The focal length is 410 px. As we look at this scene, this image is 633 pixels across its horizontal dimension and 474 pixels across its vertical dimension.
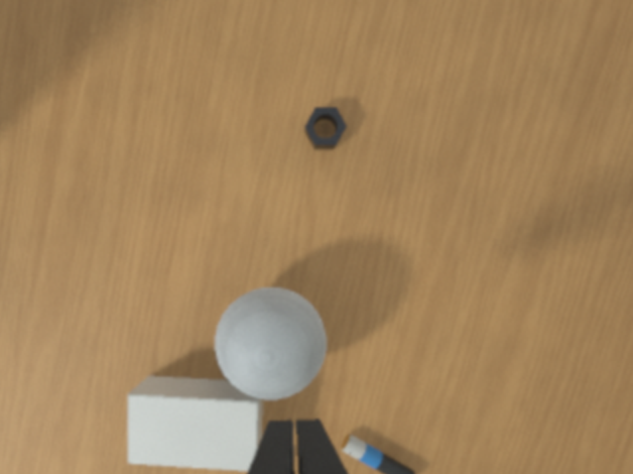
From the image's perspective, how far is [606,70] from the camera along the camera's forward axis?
24.3 cm

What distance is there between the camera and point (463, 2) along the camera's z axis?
0.24m

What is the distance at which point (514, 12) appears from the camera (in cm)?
24.1

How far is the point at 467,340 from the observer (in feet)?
0.77

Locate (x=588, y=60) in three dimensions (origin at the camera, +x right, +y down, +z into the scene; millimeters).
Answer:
(139, -88, 243)

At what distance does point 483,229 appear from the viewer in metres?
0.24

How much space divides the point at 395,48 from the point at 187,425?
22.9 centimetres

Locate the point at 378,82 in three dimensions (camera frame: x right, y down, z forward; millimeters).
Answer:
(31, -80, 237)

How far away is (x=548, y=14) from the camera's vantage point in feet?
0.79

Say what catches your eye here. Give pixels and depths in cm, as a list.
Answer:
- box (193,423): 19.6 cm
- nut (322,116): 22.7 cm
- battery (378,461): 22.1 cm
- ball (270,344): 17.5 cm

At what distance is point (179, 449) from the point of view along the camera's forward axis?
195 millimetres

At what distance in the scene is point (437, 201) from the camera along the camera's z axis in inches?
9.33
